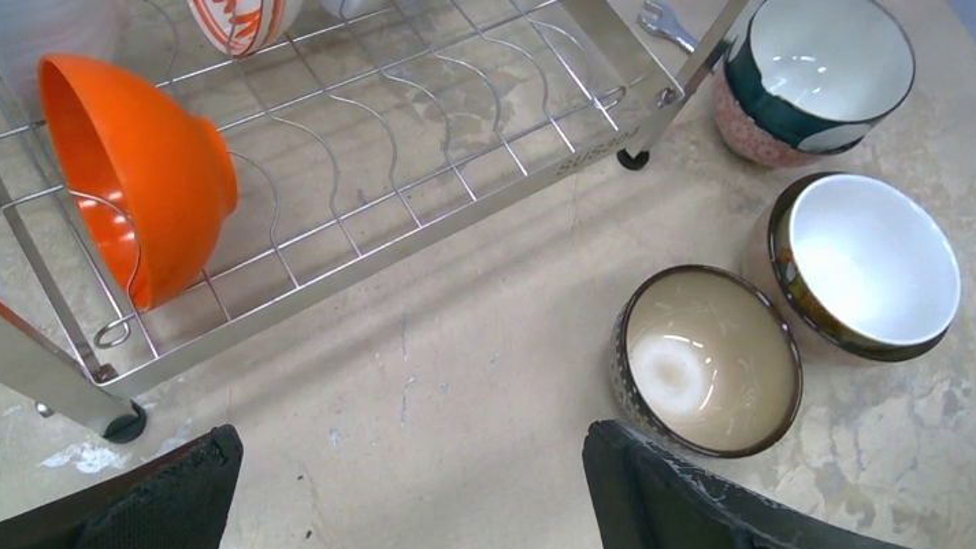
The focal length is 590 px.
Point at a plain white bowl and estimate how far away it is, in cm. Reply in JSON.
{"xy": [874, 256], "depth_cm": 38.9}
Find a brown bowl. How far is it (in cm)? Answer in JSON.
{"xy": [704, 363], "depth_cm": 37.9}
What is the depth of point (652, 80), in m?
0.379
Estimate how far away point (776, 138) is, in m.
0.395
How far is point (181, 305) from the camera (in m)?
0.339
